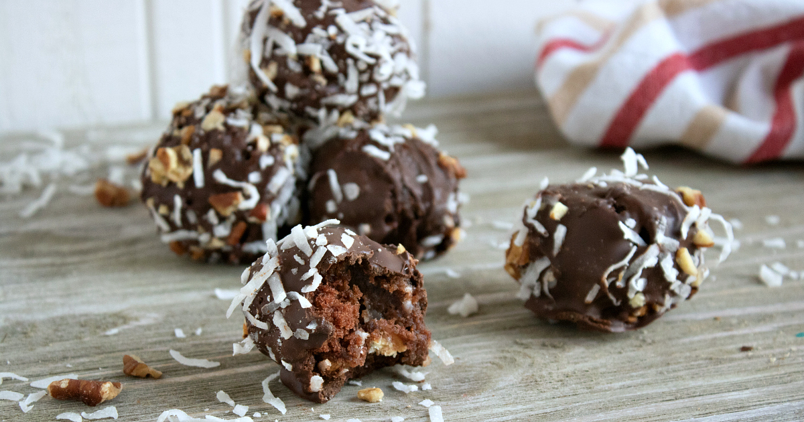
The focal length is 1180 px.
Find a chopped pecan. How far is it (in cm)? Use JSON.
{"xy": [84, 390], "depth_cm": 20.2}
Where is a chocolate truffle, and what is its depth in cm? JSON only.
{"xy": [612, 248], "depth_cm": 21.4}
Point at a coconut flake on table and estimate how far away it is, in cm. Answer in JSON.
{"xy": [193, 361], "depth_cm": 21.5}
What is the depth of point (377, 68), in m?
0.237
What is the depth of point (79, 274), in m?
0.251
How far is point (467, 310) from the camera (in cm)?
23.4
